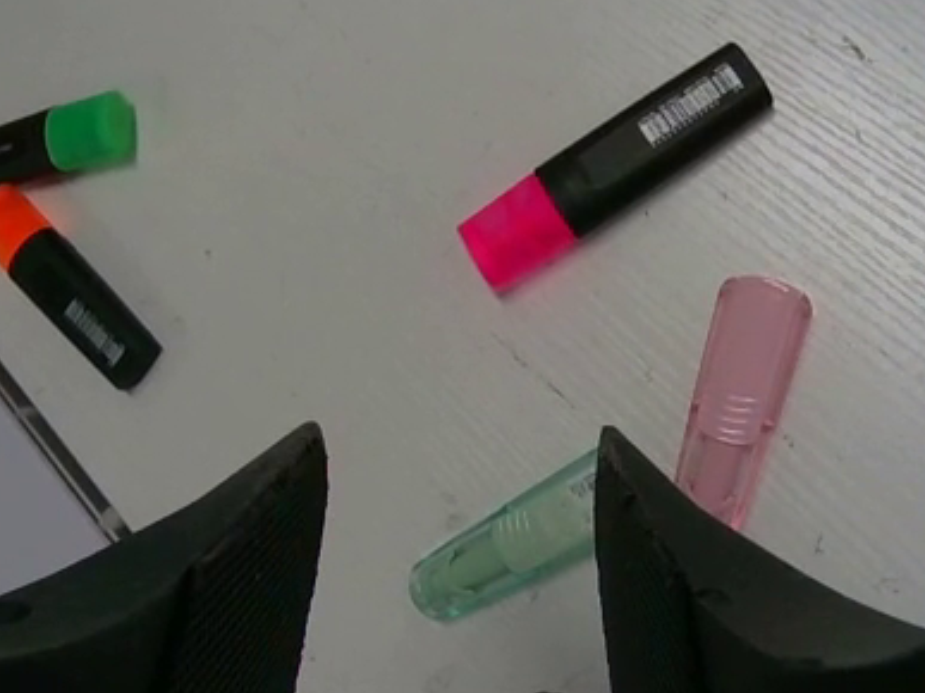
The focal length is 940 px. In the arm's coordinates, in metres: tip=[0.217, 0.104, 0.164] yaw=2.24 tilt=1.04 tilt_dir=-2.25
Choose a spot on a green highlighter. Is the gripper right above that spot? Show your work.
Green highlighter: pixel (92, 132)
Going straight down, the gripper lands at: (652, 452)
Offset right in the picture ≈ -0.217 m
Offset up in the picture ≈ 0.122 m
Picture right, in the arm's axes = (cos(yaw), sin(yaw)) = (cos(2.24), sin(2.24)) = (-0.620, 0.784)
Picture up, in the arm's axes = (-sin(yaw), cos(yaw)) = (-0.784, -0.620)
Move = offset right * picture right + offset up * picture up = -0.217 * (-0.620, 0.784) + 0.122 * (-0.784, -0.620) = (0.039, -0.246) m
Goal = tip + move = (0.217, 0.104) + (0.039, -0.246) = (0.256, -0.142) m
Length of the move = sqrt(0.039^2 + (-0.246)^2) = 0.249 m
Lined up (within 0.02 m)? 0.249 >= 0.02, so no
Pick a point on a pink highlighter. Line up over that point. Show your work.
Pink highlighter: pixel (761, 323)
Going straight down, the gripper lands at: (652, 452)
Offset right in the picture ≈ 0.036 m
Offset up in the picture ≈ 0.037 m
Picture right, in the arm's axes = (cos(yaw), sin(yaw)) = (cos(2.24), sin(2.24)) = (-0.620, 0.784)
Picture up, in the arm's axes = (-sin(yaw), cos(yaw)) = (-0.784, -0.620)
Move = offset right * picture right + offset up * picture up = 0.036 * (-0.620, 0.784) + 0.037 * (-0.784, -0.620) = (-0.051, 0.005) m
Goal = tip + move = (0.217, 0.104) + (-0.051, 0.005) = (0.166, 0.109) m
Length of the move = sqrt((-0.051)^2 + 0.005^2) = 0.051 m
Lined up to begin with (within 0.02 m)? 0.051 >= 0.02, so no
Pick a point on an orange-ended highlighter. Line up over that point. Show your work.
Orange-ended highlighter: pixel (44, 264)
Going straight down, the gripper lands at: (652, 452)
Offset right in the picture ≈ -0.238 m
Offset up in the picture ≈ 0.071 m
Picture right, in the arm's axes = (cos(yaw), sin(yaw)) = (cos(2.24), sin(2.24)) = (-0.620, 0.784)
Picture up, in the arm's axes = (-sin(yaw), cos(yaw)) = (-0.784, -0.620)
Move = offset right * picture right + offset up * picture up = -0.238 * (-0.620, 0.784) + 0.071 * (-0.784, -0.620) = (0.092, -0.231) m
Goal = tip + move = (0.217, 0.104) + (0.092, -0.231) = (0.309, -0.127) m
Length of the move = sqrt(0.092^2 + (-0.231)^2) = 0.249 m
Lined up to begin with (within 0.02 m)? 0.249 >= 0.02, so no
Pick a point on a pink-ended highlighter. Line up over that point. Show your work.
Pink-ended highlighter: pixel (617, 163)
Going straight down, the gripper lands at: (652, 452)
Offset right in the picture ≈ -0.006 m
Offset up in the picture ≈ 0.088 m
Picture right, in the arm's axes = (cos(yaw), sin(yaw)) = (cos(2.24), sin(2.24)) = (-0.620, 0.784)
Picture up, in the arm's axes = (-sin(yaw), cos(yaw)) = (-0.784, -0.620)
Move = offset right * picture right + offset up * picture up = -0.006 * (-0.620, 0.784) + 0.088 * (-0.784, -0.620) = (-0.065, -0.059) m
Goal = tip + move = (0.217, 0.104) + (-0.065, -0.059) = (0.152, 0.045) m
Length of the move = sqrt((-0.065)^2 + (-0.059)^2) = 0.088 m
Lined up to begin with (within 0.02 m)? 0.088 >= 0.02, so no
